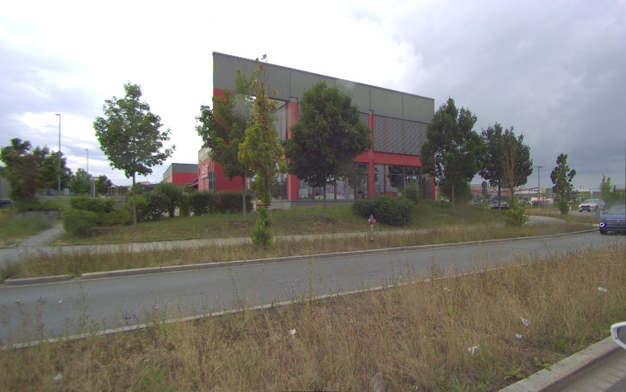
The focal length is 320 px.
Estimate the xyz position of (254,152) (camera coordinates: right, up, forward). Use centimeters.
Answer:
(-186, 133, 978)

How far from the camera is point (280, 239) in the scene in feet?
38.7

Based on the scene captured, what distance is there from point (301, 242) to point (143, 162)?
9340 mm

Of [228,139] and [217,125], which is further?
[217,125]

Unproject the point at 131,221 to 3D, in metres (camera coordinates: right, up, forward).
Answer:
(-8.46, -1.03, 14.75)

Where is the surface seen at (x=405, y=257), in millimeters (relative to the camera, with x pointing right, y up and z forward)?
(2579, -1638, 9208)

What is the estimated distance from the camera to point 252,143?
9.85m

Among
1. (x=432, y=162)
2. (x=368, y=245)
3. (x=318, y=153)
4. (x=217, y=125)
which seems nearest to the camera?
(x=368, y=245)

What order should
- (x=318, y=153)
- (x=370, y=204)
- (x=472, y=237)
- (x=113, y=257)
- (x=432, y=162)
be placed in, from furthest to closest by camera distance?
1. (x=432, y=162)
2. (x=370, y=204)
3. (x=318, y=153)
4. (x=472, y=237)
5. (x=113, y=257)

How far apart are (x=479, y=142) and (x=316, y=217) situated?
617 inches

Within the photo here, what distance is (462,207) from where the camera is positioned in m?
29.7

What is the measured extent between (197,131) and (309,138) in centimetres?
594

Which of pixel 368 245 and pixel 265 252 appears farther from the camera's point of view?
pixel 368 245

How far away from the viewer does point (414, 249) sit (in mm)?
11071

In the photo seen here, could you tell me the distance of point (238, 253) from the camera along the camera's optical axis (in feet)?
30.4

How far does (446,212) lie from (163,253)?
73.5ft

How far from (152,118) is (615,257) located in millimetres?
16343

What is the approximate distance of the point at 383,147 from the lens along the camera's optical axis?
3140 cm

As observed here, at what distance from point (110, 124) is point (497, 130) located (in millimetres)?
31278

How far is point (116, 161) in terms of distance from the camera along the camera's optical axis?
46.7ft

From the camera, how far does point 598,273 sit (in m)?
5.27

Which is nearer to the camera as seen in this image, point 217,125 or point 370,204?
point 217,125

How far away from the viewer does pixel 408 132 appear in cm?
3318
